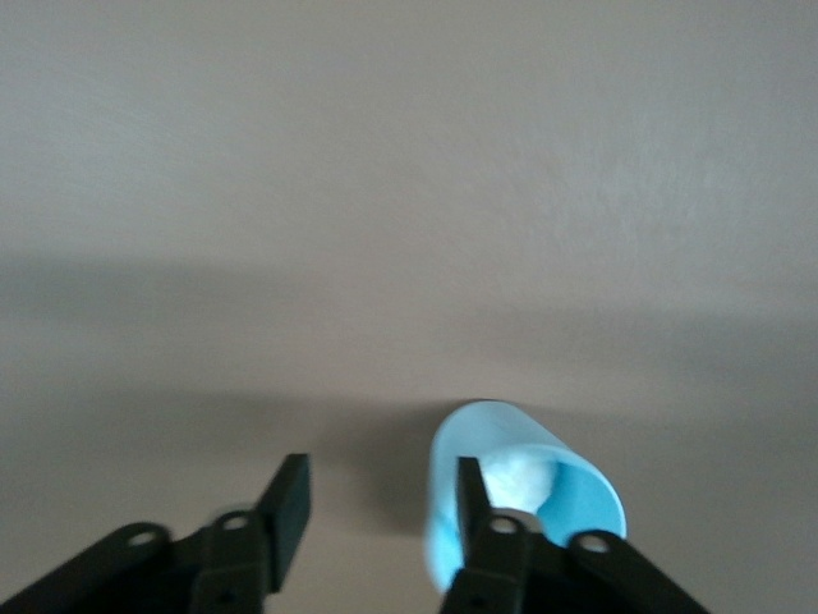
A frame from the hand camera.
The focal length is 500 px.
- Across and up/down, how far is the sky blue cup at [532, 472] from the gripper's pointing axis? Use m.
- 0.069m to the right; 0.024m down.
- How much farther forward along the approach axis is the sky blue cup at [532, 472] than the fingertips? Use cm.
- 7.8cm.
